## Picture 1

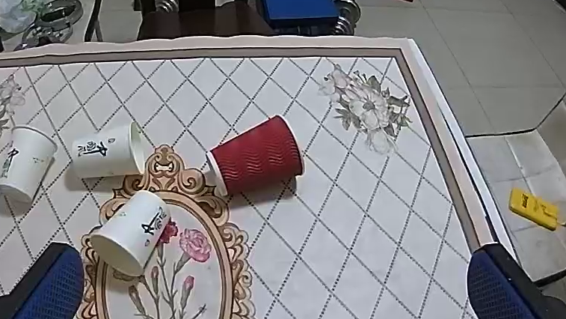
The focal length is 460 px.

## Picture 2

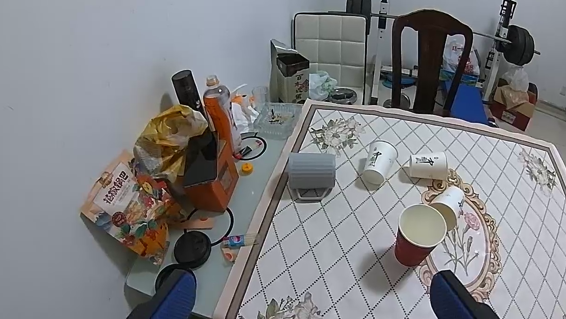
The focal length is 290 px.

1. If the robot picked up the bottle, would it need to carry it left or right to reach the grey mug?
right
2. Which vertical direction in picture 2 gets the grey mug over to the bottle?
up
